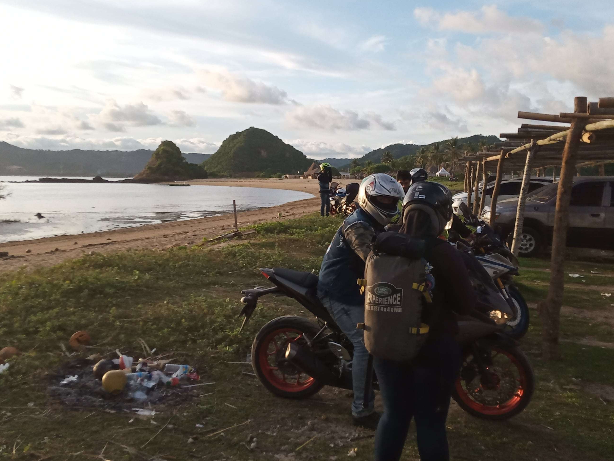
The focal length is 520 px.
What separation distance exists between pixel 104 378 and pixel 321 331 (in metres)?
1.72

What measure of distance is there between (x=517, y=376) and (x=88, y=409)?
3.18m

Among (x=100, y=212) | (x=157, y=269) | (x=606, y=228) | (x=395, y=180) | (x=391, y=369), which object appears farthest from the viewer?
(x=100, y=212)

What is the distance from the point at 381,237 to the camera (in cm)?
250

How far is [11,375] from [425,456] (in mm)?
3398

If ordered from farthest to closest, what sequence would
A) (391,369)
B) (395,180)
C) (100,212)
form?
1. (100,212)
2. (395,180)
3. (391,369)

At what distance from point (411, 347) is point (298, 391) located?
2.11 meters

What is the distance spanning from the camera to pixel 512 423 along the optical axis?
13.0ft

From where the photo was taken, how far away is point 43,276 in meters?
7.33

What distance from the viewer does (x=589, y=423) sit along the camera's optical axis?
395 centimetres

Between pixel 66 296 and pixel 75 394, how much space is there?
2466mm

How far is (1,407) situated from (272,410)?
6.28ft

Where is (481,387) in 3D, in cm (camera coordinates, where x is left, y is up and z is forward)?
(-134, -120, 402)

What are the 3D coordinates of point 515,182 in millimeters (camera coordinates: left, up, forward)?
(-5798, 1340, 14334)

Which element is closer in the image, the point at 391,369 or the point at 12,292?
the point at 391,369

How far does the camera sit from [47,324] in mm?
5270

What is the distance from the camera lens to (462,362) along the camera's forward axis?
3.76m

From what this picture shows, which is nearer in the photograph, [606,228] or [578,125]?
[578,125]

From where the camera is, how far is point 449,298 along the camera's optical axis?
2543 mm

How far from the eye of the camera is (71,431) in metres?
3.59

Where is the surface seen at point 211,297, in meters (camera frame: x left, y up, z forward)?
(1.21, -0.84, 6.75)

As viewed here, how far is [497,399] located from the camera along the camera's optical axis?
157 inches

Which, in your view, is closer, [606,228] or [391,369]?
[391,369]
